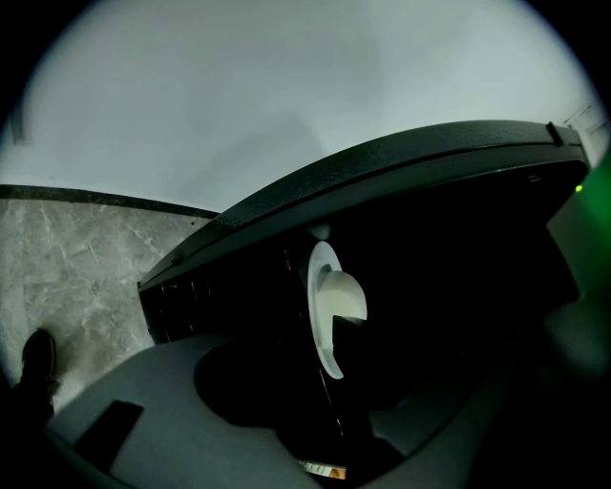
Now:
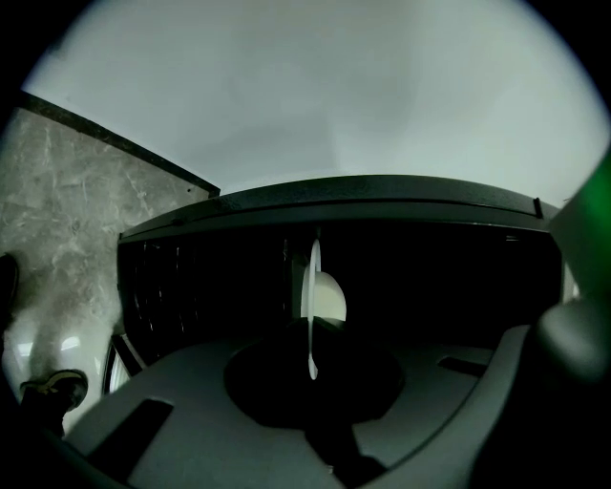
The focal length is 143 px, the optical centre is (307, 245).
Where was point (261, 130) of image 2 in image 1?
[239, 145]
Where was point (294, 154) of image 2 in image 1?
[279, 157]
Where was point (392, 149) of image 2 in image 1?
[376, 120]
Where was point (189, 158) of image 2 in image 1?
[181, 193]
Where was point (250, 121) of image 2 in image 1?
[226, 140]
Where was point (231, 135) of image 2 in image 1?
[212, 159]
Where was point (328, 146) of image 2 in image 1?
[311, 138]
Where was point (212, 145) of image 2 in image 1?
[198, 175]
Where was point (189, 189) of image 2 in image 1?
[192, 222]
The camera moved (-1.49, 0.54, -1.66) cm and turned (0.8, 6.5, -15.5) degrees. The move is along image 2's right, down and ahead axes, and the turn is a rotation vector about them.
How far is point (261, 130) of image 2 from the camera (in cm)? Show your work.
Same point in image 1: (239, 145)
Lens distortion: too large to triangulate
Depth: about 34.7 cm
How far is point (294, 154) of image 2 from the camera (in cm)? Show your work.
Same point in image 1: (279, 157)
Lens distortion: too large to triangulate
Depth: about 45.8 cm
